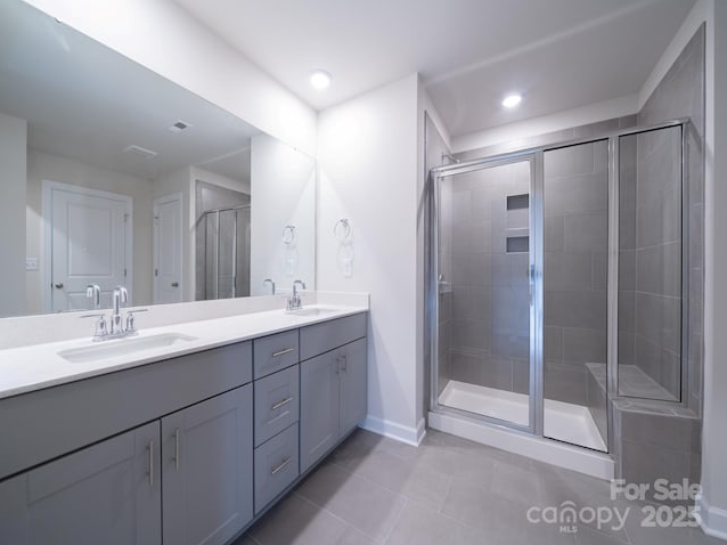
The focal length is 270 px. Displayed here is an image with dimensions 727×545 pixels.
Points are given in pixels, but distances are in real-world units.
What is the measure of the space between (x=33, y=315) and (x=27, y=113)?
0.80 meters

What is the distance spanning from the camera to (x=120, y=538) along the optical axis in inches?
31.9

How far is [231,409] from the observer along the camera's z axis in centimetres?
110

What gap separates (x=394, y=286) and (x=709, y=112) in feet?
5.83

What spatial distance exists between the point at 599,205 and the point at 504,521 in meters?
2.29

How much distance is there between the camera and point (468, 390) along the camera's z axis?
99.3 inches

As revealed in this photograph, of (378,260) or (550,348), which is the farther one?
(550,348)

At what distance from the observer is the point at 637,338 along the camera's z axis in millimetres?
1889

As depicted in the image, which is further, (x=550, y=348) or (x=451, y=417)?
(x=550, y=348)

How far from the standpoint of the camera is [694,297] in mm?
1401

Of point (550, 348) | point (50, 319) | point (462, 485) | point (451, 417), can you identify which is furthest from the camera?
point (550, 348)

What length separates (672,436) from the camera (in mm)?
1378

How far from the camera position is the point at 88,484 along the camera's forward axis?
754mm

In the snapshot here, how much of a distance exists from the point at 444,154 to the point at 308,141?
1.25 m

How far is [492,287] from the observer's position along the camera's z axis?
102 inches

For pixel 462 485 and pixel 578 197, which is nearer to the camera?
pixel 462 485

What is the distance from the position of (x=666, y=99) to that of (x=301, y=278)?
2.70 metres

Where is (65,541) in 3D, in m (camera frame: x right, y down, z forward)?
(-0.78, 0.70, 0.72)

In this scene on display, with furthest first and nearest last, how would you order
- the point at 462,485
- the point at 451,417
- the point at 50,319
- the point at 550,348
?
the point at 550,348
the point at 451,417
the point at 462,485
the point at 50,319

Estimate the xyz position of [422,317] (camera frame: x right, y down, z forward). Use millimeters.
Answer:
(424, 324, 1974)

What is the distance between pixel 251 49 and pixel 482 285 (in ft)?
8.36

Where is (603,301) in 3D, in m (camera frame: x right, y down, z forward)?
(1.92, 0.23, 2.19)

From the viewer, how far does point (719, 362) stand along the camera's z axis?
4.09 feet
